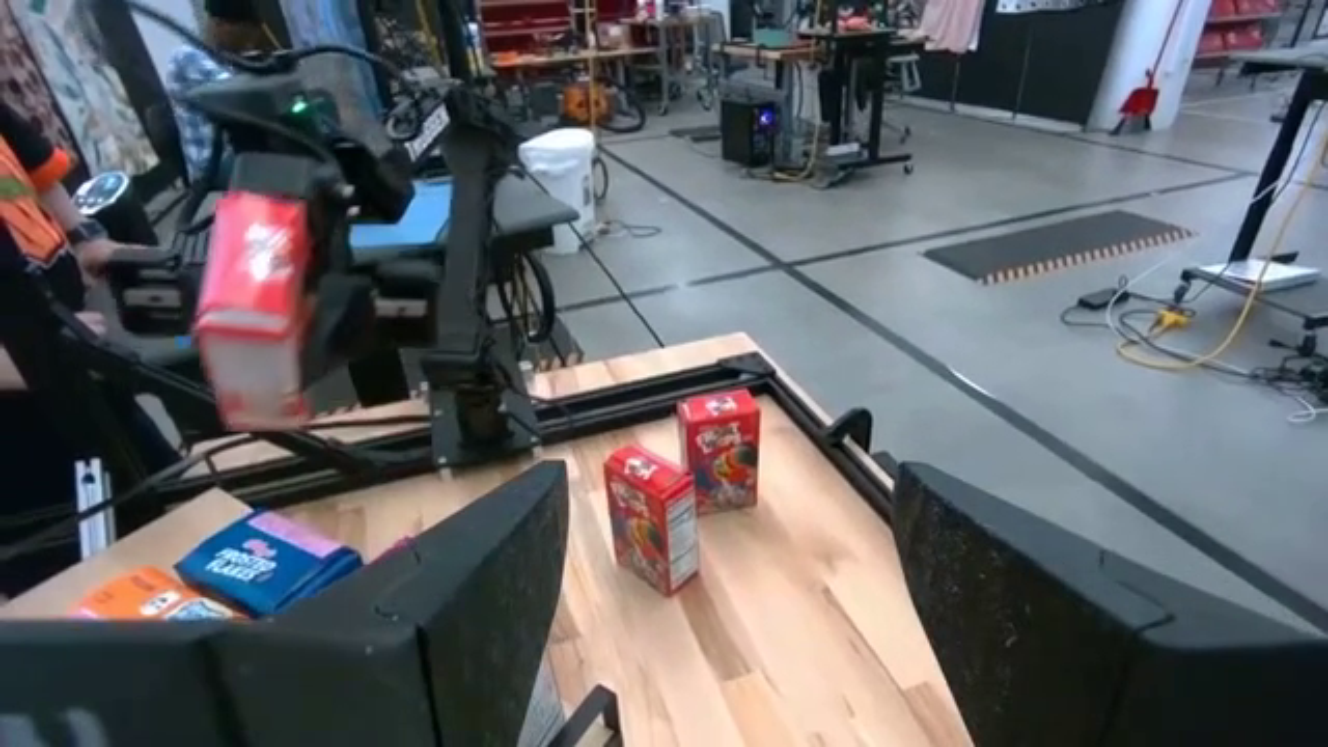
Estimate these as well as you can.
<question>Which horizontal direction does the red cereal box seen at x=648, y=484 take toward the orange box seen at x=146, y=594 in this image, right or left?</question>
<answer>Left.</answer>
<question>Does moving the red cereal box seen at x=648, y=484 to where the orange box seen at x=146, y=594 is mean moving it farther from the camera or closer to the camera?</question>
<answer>Closer.</answer>
